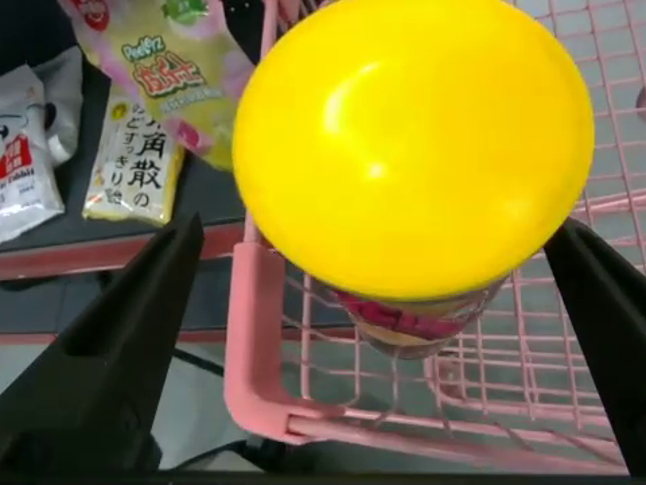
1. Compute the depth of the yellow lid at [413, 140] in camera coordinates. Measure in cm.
roughly 7.7 cm
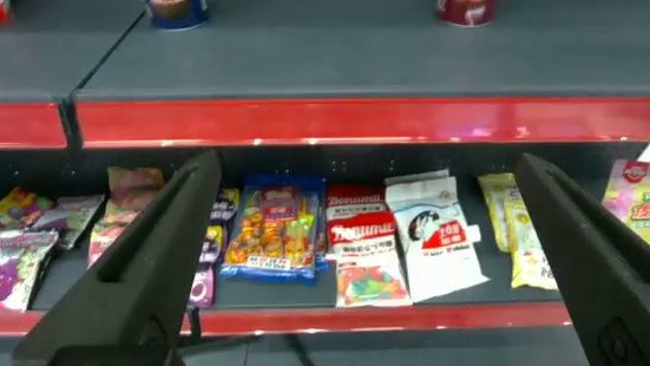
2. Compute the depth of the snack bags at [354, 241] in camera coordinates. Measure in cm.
roughly 66.3 cm
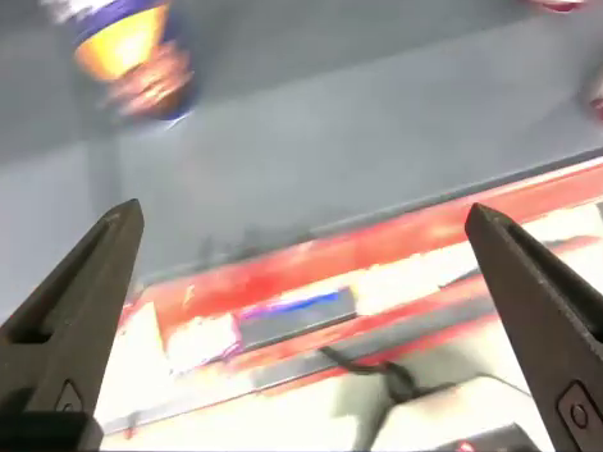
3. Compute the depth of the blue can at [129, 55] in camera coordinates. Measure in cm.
roughly 25.8 cm
